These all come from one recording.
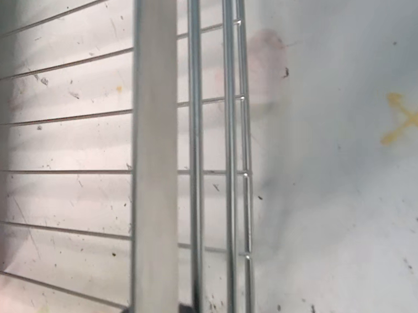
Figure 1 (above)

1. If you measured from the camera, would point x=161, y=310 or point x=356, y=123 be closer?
Point x=161, y=310
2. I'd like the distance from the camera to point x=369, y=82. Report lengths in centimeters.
Approximately 15.9 centimeters
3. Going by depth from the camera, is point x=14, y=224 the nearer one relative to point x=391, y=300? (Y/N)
N
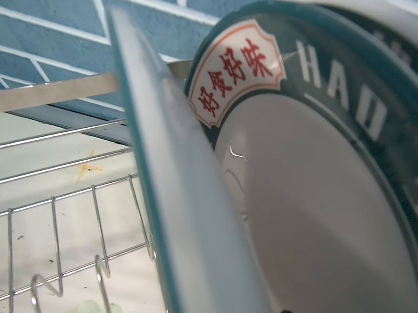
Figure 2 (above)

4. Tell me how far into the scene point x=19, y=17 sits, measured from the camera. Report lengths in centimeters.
Approximately 24.4 centimeters
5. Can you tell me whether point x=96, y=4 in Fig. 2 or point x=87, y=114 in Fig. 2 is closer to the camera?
Point x=96, y=4 in Fig. 2
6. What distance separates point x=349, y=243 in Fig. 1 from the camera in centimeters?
Approximately 16.4 centimeters
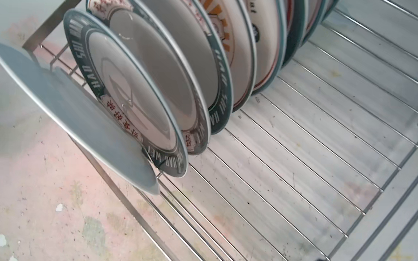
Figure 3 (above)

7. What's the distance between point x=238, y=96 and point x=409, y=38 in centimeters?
Approximately 27.1 centimeters
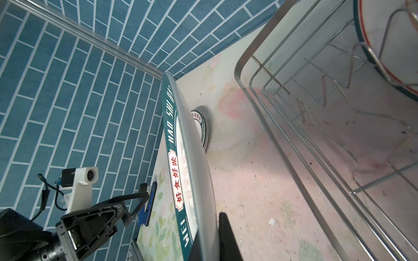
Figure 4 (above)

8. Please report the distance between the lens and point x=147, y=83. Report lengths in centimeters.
Approximately 71.6 centimeters
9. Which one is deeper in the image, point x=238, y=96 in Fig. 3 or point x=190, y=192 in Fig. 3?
Point x=190, y=192 in Fig. 3
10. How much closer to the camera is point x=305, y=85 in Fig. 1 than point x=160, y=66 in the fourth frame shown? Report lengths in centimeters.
52.5 centimeters
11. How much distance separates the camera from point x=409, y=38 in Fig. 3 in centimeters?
Approximately 34.2 centimeters
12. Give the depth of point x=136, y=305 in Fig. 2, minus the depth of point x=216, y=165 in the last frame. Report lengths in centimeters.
-16.3 centimeters
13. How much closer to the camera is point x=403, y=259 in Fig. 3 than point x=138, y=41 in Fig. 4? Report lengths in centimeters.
28.6 centimeters
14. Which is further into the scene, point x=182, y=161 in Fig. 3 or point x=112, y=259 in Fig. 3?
Point x=112, y=259 in Fig. 3
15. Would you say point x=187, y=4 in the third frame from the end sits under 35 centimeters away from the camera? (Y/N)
Y
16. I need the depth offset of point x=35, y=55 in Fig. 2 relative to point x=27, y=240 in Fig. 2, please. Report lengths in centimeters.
Approximately 4.1 centimeters
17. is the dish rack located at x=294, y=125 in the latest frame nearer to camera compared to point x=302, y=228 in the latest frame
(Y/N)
N
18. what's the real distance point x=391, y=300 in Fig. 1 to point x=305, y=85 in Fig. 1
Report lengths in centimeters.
Approximately 8.4 centimeters
